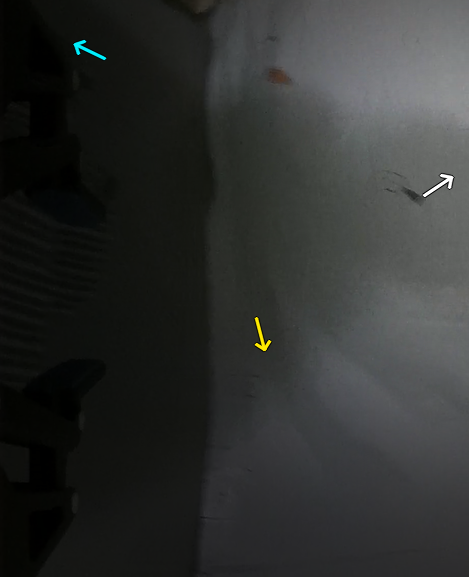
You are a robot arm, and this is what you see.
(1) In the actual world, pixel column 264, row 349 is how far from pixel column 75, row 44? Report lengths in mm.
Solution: ~427 mm.
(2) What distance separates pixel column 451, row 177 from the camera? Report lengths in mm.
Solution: ~309 mm.
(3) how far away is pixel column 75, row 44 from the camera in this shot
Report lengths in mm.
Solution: ~365 mm.
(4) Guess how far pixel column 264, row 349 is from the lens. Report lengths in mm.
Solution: ~406 mm.
